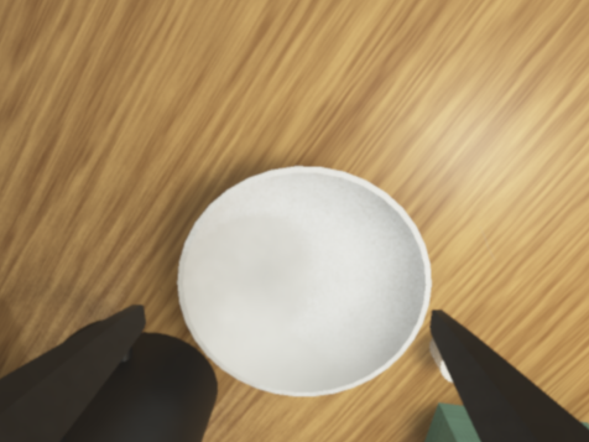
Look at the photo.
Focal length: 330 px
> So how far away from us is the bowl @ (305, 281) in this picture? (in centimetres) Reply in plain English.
The bowl @ (305, 281) has a depth from the camera of 22 cm.
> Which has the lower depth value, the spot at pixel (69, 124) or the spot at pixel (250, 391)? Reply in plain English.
Of the spot at pixel (250, 391) and the spot at pixel (69, 124), the one nearer the lens is the spot at pixel (69, 124).
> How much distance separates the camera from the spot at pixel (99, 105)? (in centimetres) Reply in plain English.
The spot at pixel (99, 105) is at a depth of 20 cm.
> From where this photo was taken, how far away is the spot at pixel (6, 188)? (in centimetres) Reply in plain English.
From where the picture was taken, the spot at pixel (6, 188) is about 21 cm away.
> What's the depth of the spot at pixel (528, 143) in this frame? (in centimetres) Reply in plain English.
From the lens, the spot at pixel (528, 143) is about 19 cm away.
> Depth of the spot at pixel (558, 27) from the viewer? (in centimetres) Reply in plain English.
The spot at pixel (558, 27) lies at roughly 17 cm from the camera.
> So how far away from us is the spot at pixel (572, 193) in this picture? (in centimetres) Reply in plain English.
The spot at pixel (572, 193) is at a depth of 19 cm.
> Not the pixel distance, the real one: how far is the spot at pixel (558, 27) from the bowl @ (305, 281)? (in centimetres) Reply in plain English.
The vector from the spot at pixel (558, 27) to the bowl @ (305, 281) has a length of 21 cm.
